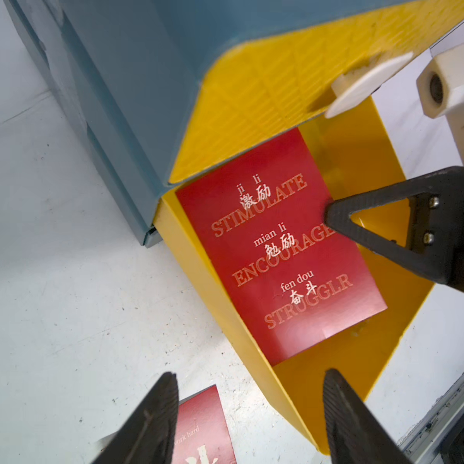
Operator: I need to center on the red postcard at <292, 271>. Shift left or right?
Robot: Right.
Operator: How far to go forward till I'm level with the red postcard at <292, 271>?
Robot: Approximately 0.095 m.
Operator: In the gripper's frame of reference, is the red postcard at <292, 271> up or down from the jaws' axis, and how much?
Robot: 0.021 m down.
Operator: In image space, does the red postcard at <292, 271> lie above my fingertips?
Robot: Yes.
